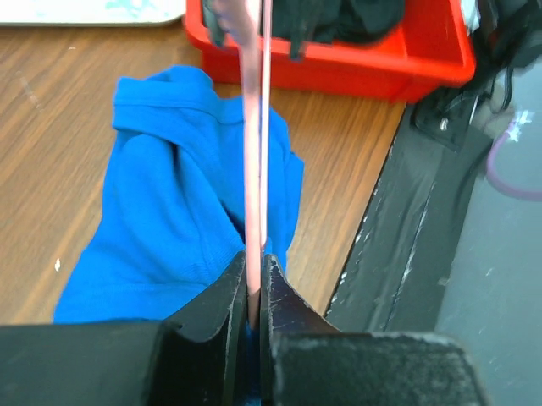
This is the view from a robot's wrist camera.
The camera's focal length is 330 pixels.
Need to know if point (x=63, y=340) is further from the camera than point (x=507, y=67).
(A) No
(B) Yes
A
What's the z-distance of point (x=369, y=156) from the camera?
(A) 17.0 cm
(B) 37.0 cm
B
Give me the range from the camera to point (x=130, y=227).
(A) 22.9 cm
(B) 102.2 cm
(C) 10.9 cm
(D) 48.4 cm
A
